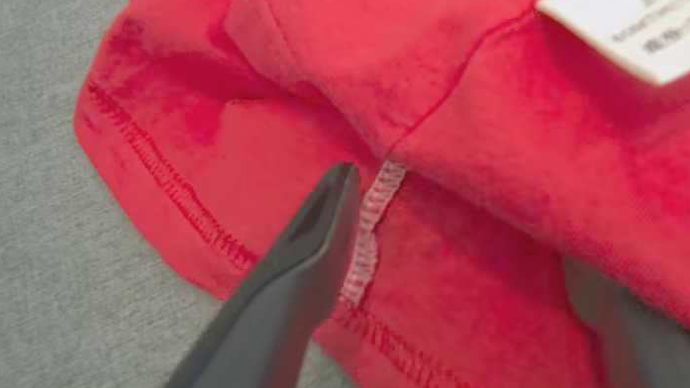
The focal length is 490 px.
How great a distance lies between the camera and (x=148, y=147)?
0.501 feet

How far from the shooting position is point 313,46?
107mm

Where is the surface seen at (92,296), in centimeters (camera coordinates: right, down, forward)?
(-6.6, 2.7, 14.3)

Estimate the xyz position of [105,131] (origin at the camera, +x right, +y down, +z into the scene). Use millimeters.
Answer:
(-71, -19, 159)

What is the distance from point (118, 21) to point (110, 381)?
0.099m

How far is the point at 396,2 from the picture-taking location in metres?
0.106

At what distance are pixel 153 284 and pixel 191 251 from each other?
0.015m

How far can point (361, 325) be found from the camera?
11.5cm

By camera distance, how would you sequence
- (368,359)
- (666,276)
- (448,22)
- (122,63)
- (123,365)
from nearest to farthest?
(666,276), (448,22), (368,359), (123,365), (122,63)

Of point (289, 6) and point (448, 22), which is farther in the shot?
point (289, 6)

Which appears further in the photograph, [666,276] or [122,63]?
[122,63]

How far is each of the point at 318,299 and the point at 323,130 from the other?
0.195 feet

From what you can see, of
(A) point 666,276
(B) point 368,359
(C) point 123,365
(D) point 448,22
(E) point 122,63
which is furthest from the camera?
(E) point 122,63

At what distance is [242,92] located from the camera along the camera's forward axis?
0.143 metres

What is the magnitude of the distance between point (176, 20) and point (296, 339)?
0.340 ft

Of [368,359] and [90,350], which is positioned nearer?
[368,359]

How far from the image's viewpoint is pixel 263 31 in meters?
0.119

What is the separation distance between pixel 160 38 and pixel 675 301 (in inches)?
5.59

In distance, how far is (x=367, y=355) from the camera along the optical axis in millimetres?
113

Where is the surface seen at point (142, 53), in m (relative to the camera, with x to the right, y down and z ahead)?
(-0.059, -0.042, 0.152)

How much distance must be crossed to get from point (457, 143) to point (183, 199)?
0.086 meters

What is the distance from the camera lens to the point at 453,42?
87 millimetres

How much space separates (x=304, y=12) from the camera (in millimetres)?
111
